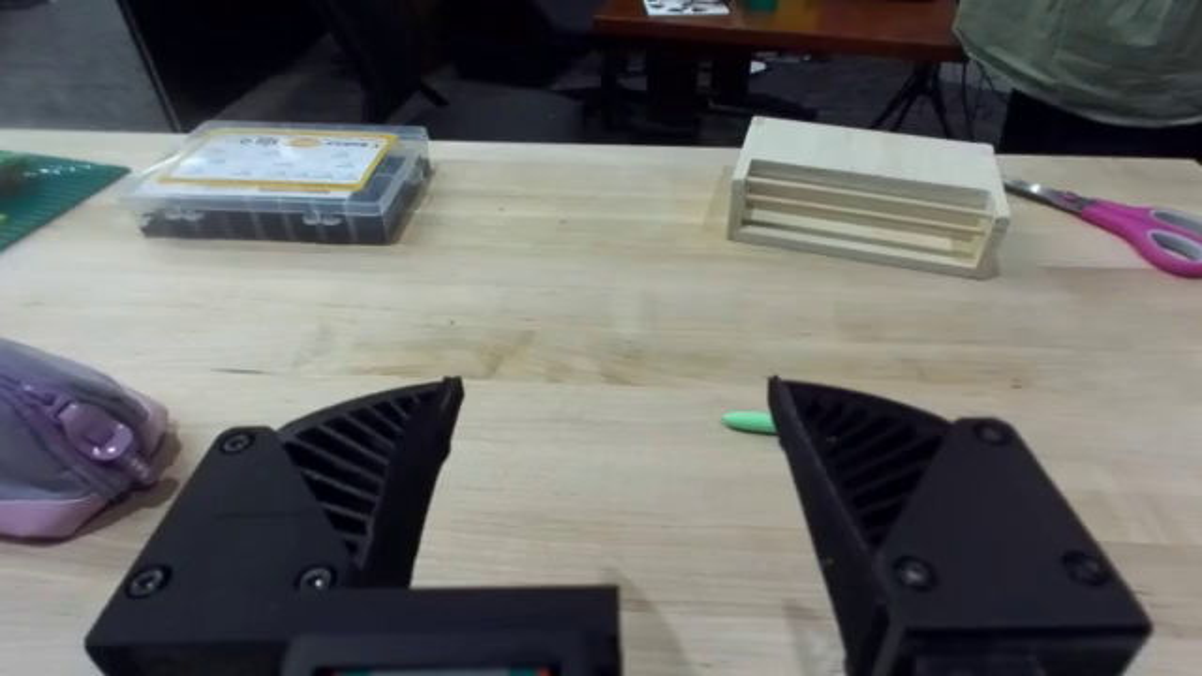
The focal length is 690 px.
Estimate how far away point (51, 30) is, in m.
3.874
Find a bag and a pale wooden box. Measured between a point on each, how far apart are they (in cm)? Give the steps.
Bag: pixel (81, 425), depth ~ 30.2 cm
Pale wooden box: pixel (853, 194), depth ~ 49.7 cm
Difference in the image plane ~ 43.2 cm
Depth difference = 49.7 - 30.2 = 19.5 cm
Straight-line distance = sqrt(difference in the image plane**2 + depth difference**2) = sqrt(43.2**2 + 19.5**2) = 47.4 cm
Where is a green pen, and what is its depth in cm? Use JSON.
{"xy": [744, 421], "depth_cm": 37.1}
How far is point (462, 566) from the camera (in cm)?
31.1
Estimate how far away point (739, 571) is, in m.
0.309
